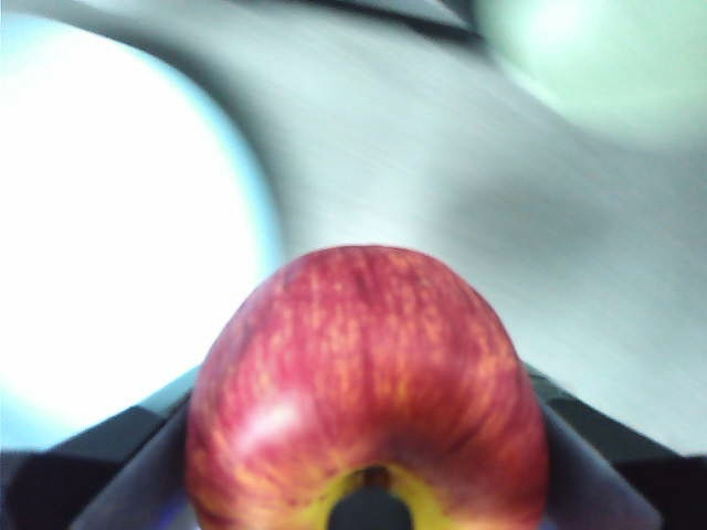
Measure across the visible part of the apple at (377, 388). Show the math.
Real size ≈ 5.9 cm
Opposite edges: (196, 388), (533, 388)
Size in the image = 533 - 196 = 337 px
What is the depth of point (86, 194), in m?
0.245
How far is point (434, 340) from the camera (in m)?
0.078
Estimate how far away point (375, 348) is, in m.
0.076
